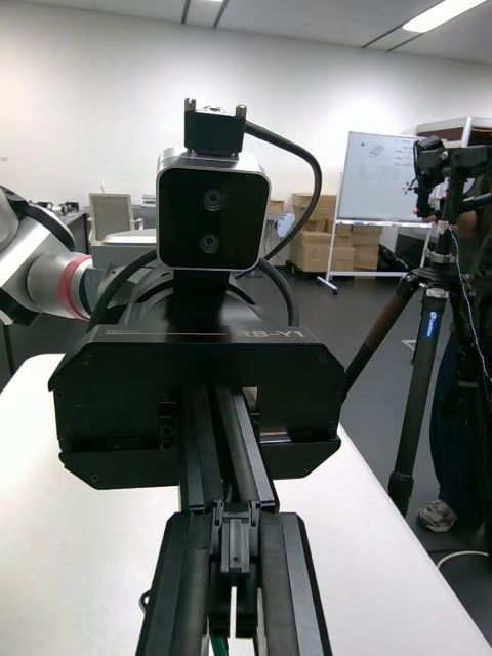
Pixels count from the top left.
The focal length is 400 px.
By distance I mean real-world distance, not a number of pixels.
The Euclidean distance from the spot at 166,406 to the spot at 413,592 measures 525 mm.
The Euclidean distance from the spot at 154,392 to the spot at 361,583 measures 506 mm.
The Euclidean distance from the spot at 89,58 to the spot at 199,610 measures 5250 mm.
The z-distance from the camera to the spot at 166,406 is 156 mm.
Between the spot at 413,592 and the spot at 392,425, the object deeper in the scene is the spot at 392,425.
